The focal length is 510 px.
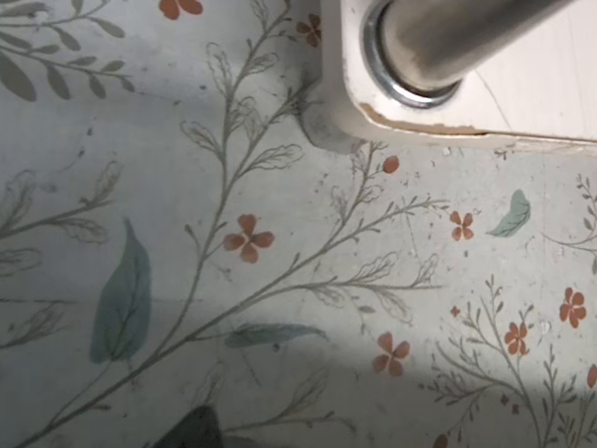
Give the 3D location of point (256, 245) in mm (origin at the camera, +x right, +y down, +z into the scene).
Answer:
(-11, 6, 178)

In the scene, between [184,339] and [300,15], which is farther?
[300,15]

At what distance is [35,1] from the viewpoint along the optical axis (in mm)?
167

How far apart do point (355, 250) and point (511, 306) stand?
7.3 centimetres

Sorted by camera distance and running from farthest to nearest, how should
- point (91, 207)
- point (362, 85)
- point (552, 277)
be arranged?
point (552, 277), point (91, 207), point (362, 85)

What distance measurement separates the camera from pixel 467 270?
0.199 m

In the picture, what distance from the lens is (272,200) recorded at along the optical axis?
0.180 meters

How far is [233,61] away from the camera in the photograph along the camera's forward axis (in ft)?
0.597

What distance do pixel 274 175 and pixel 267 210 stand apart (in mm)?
11

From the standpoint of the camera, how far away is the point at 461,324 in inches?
7.69

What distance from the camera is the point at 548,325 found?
0.208 m

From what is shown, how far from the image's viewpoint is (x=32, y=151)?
0.164 metres

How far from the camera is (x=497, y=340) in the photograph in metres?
0.199

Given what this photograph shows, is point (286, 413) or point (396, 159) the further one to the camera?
point (396, 159)

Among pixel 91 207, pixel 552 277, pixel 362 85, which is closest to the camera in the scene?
pixel 362 85

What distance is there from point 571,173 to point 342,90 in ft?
0.515

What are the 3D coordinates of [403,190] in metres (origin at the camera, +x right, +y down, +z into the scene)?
(0.041, -0.012, 0.195)

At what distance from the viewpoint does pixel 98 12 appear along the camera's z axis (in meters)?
0.172

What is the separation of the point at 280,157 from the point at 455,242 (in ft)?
0.248

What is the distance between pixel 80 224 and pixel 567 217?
0.624 feet

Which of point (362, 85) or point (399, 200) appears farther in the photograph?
point (399, 200)

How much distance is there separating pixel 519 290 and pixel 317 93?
11.3 cm

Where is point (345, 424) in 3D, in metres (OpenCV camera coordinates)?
(0.017, 0.060, 0.179)
